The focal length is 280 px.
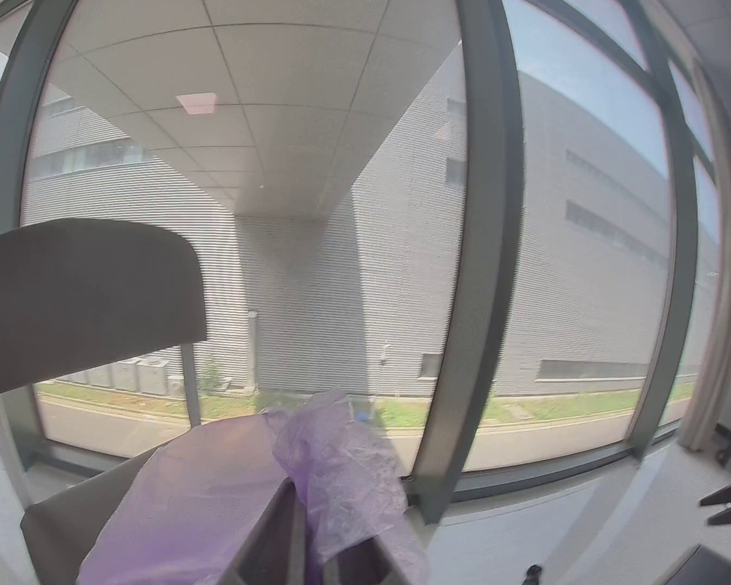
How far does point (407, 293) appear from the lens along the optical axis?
79.6 cm

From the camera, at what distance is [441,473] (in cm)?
72.4

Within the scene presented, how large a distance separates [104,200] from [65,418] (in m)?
0.768

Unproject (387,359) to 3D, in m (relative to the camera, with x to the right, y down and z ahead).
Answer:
(0.068, 0.194, 0.805)

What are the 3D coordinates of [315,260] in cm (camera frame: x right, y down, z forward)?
(-12.8, -8.4, 72.4)

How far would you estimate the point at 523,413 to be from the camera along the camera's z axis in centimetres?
96.2

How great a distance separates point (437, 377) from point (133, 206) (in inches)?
40.07

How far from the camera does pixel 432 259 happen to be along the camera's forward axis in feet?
2.639

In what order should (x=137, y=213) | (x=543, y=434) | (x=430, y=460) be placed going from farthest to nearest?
(x=543, y=434)
(x=430, y=460)
(x=137, y=213)

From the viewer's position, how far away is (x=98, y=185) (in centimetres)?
54.5

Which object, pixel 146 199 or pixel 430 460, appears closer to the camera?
pixel 146 199

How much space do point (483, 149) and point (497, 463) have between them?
3.606 ft

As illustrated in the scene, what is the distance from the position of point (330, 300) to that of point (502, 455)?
0.923 m

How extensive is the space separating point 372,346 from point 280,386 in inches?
11.35

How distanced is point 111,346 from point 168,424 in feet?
1.855

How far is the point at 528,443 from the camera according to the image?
3.270 ft

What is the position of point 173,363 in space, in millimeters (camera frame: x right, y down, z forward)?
(-539, 191, 650)

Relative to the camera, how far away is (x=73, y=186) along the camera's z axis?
0.519 metres

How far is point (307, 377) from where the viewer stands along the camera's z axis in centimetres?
75.1

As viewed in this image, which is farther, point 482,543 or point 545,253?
point 545,253

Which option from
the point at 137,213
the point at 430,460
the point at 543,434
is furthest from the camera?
the point at 543,434

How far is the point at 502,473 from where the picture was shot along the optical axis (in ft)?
3.118
